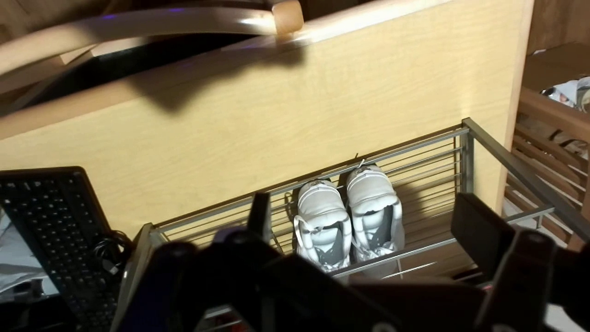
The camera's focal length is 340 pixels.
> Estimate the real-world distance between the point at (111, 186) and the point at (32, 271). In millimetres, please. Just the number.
298
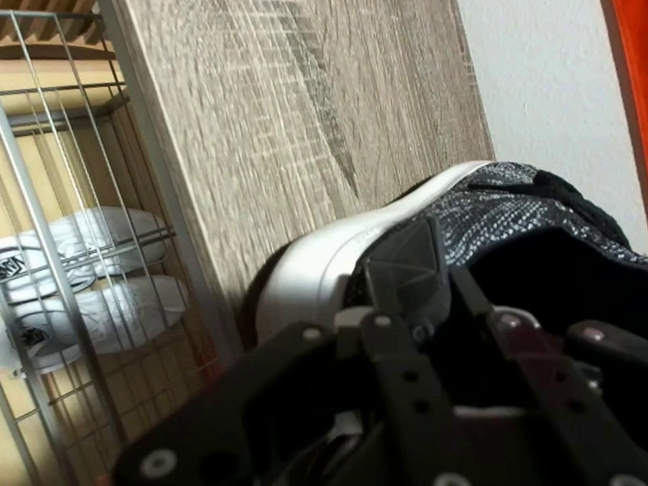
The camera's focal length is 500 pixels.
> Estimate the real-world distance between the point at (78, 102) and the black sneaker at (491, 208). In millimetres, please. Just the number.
798
